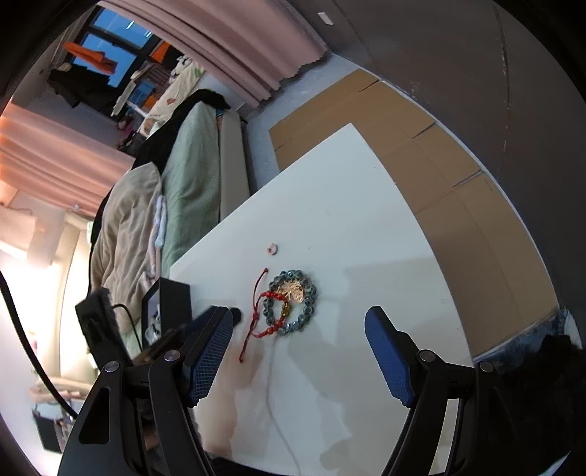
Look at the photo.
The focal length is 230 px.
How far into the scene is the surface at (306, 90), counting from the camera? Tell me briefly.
About 1.135 m.
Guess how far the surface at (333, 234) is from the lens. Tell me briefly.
The surface at (333, 234) sits about 0.213 m away.
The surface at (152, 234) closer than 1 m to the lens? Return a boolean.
True
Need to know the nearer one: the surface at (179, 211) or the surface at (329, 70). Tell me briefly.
The closer one is the surface at (179, 211).
